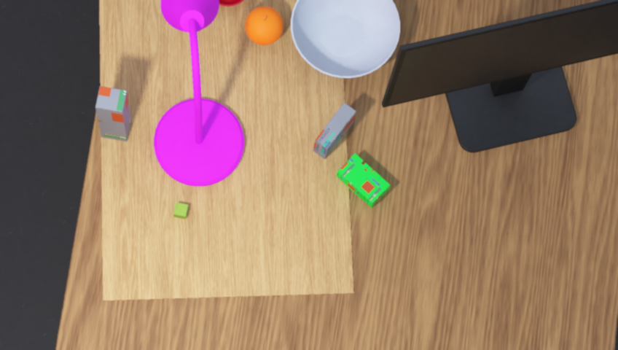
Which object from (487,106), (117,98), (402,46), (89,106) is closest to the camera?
(402,46)

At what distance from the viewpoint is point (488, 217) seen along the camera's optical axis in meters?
3.235

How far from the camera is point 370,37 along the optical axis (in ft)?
10.825

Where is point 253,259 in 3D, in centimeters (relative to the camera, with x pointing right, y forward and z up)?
(-9.8, 319.1, -14.7)

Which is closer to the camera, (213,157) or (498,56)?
(498,56)

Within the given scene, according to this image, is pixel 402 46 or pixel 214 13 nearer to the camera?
pixel 402 46

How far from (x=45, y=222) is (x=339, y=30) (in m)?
0.899

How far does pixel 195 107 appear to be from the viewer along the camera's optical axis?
305.8cm

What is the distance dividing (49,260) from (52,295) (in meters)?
0.075

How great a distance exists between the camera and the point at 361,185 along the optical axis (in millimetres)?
3200

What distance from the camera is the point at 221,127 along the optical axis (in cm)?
322.9

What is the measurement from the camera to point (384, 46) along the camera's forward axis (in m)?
3.276

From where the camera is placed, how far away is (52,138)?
389.8 cm

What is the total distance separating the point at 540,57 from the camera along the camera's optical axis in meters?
3.069

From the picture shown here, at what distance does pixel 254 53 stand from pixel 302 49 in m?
0.092

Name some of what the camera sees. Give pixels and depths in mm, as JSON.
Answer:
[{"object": "bowl", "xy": [345, 34], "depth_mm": 3300}, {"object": "monitor", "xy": [506, 73], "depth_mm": 3109}]

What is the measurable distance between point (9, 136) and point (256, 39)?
2.827 ft

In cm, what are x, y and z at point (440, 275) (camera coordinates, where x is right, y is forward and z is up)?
(23.1, 320.4, -17.6)
